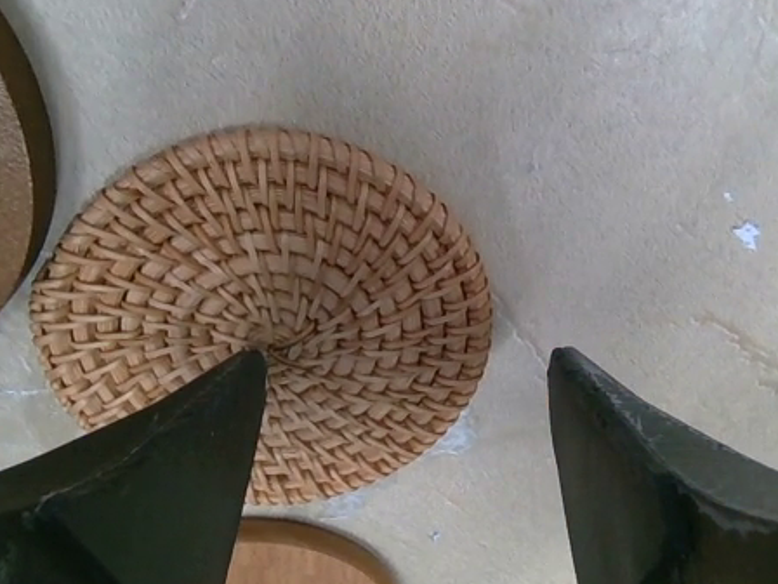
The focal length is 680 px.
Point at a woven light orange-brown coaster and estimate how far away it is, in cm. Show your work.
Location: (292, 245)
Edges: (74, 222), (469, 397)
Apparent span = √((469 - 74)² + (397 - 222)²) = 432 px
Real span ≈ 9.5 cm
Depth = focal length × real span / apparent span = 680 × 9.5 / 432 = 15.0 cm
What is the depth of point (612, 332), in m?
0.170
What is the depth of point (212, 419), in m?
0.112
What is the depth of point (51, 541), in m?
0.065
